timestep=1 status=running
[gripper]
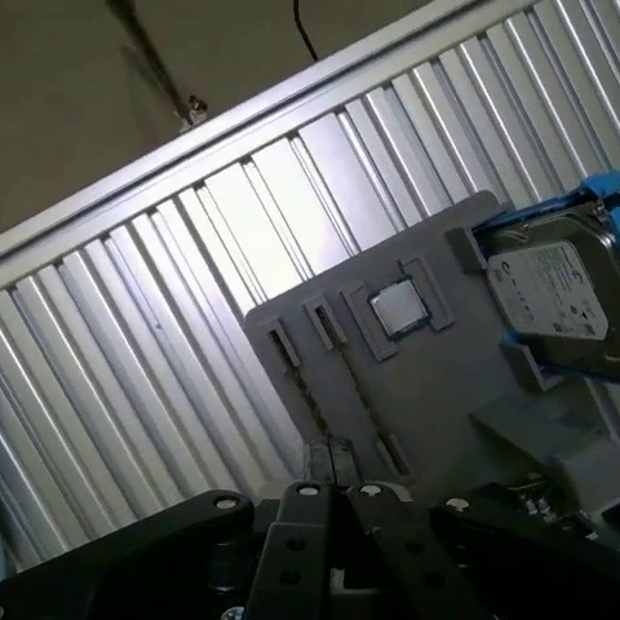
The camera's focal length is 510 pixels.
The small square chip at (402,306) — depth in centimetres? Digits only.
36
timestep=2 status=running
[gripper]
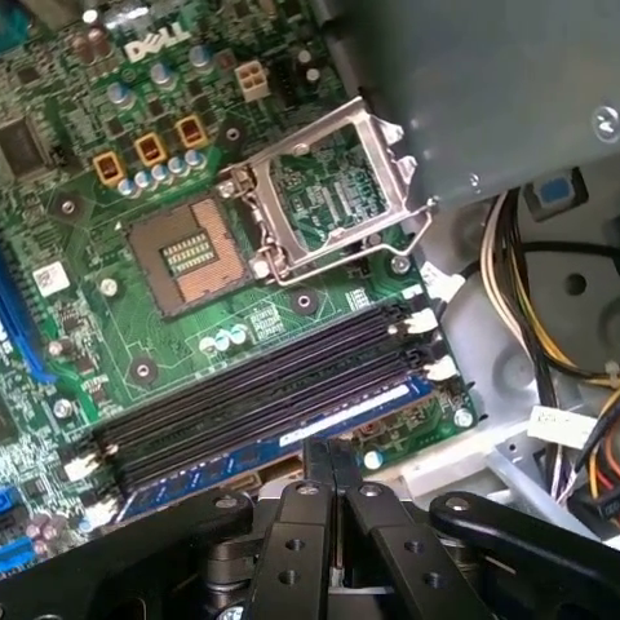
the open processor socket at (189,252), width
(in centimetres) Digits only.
4
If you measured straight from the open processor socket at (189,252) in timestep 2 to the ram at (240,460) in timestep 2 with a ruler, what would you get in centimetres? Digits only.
9
